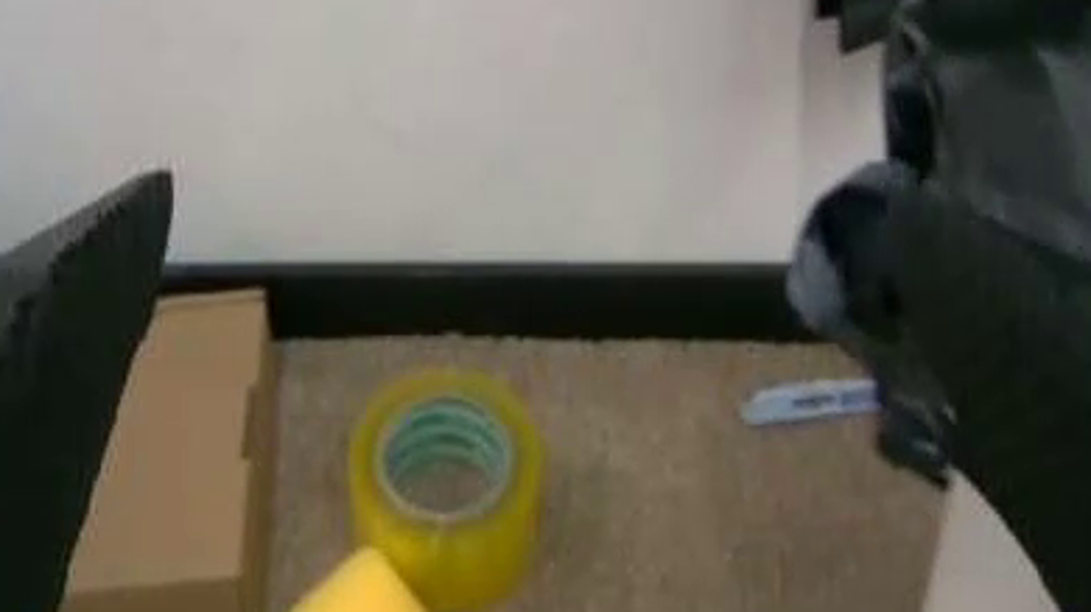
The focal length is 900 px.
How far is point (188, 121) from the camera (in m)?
0.635
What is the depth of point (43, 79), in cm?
62.3
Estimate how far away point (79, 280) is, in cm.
10.0
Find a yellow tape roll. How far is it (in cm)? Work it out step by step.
Position in the image: (460, 549)
Endpoints: (351, 491), (538, 491)
Size in pixels = 538 − 351 = 187 px
Actual size ≈ 11.5 cm
Distance = focal length × actual size / size in pixels = 900 × 11.5 / 187 = 55.3 cm
